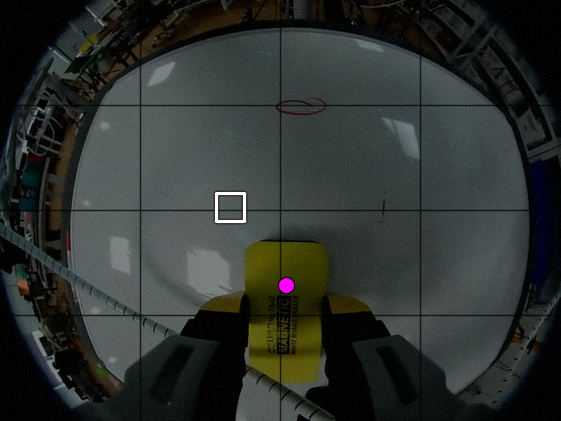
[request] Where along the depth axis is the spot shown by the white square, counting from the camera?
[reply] 5.3 in
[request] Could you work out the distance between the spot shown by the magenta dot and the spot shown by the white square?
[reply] 2.8 in
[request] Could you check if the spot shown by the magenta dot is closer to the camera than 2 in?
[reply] no
